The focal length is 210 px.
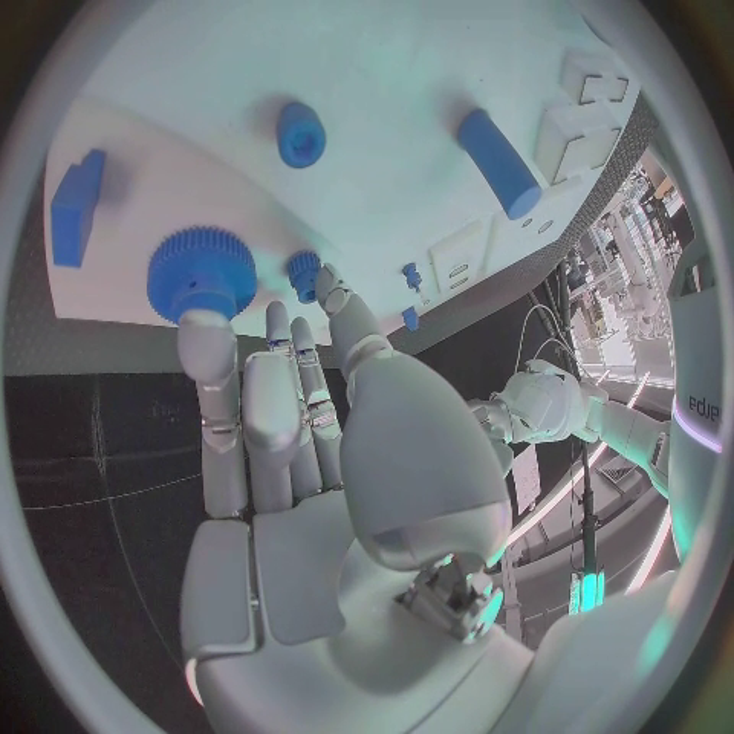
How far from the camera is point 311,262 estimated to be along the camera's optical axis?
0.115 metres

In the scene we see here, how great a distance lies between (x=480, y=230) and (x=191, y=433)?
784 millimetres

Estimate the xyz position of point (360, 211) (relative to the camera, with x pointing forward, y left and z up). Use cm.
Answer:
(9.9, 0.1, 6.7)

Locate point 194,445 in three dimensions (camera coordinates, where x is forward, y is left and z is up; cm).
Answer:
(50.9, 52.7, -20.1)

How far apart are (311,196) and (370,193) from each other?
3.1cm

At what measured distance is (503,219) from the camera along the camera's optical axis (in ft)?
0.468

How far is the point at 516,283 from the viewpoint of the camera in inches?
14.72

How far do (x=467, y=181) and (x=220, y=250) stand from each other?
0.142 meters

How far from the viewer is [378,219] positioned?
110 millimetres

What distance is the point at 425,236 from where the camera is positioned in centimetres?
14.4

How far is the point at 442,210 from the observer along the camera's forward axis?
0.393 ft

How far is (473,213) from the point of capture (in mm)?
133

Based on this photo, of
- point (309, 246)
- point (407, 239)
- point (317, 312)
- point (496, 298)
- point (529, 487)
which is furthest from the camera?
point (529, 487)

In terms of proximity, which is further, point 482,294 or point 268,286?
point 482,294

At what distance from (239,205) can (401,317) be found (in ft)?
0.854

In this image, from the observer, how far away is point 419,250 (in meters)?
0.160
